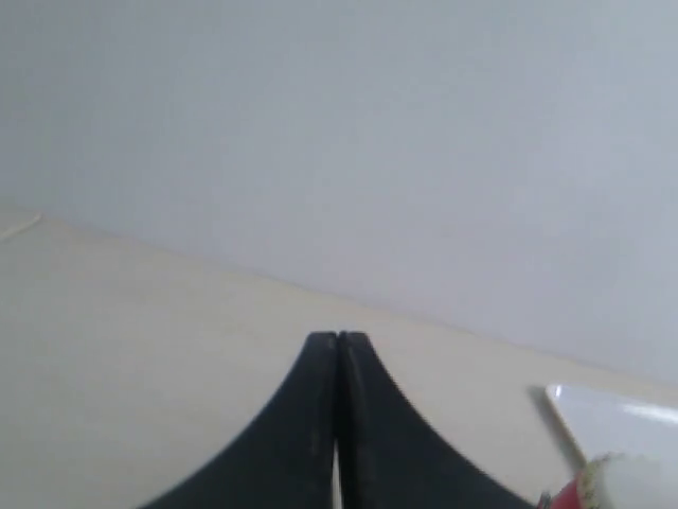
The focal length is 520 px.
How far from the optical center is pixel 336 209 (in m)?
0.656

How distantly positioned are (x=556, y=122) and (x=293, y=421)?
1.976ft

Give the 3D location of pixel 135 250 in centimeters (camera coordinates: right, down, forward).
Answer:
(-26.1, 2.6, 67.7)

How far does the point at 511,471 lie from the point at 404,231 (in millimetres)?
294

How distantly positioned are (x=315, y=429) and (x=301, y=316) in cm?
56.4

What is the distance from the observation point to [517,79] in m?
0.585

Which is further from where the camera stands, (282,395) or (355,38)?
(355,38)

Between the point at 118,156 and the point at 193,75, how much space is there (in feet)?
0.463

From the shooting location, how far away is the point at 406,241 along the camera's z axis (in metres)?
0.668

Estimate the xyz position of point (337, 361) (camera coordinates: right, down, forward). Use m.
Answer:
(0.000, 0.025, 0.099)

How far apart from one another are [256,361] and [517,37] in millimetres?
440

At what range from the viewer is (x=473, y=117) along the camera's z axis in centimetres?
60.3

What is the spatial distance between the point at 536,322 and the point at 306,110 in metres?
0.412

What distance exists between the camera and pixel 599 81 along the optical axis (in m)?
0.582

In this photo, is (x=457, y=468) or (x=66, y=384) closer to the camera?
(x=457, y=468)

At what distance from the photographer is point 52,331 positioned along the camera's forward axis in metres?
0.487

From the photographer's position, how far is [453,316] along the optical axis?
2.315 feet

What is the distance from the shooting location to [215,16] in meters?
0.575

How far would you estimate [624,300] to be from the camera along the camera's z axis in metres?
0.685

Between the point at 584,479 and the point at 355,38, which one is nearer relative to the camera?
the point at 584,479

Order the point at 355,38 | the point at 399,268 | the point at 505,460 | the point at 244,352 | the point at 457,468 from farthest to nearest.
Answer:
the point at 399,268, the point at 355,38, the point at 244,352, the point at 505,460, the point at 457,468

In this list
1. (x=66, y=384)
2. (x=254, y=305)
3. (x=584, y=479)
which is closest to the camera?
(x=584, y=479)

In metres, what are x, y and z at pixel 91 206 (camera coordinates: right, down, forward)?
(-0.313, -0.031, 0.669)
